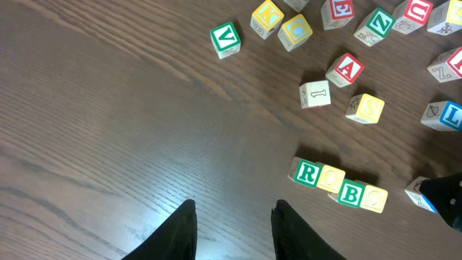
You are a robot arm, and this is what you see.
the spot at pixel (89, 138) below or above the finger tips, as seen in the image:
above
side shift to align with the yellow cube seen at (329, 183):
122 mm right
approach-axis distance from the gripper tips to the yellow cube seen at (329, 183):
164 mm
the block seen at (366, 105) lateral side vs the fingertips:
right
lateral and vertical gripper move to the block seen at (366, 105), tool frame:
168 mm right, 29 mm down
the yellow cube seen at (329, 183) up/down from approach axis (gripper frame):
116 mm down
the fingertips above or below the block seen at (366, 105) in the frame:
below
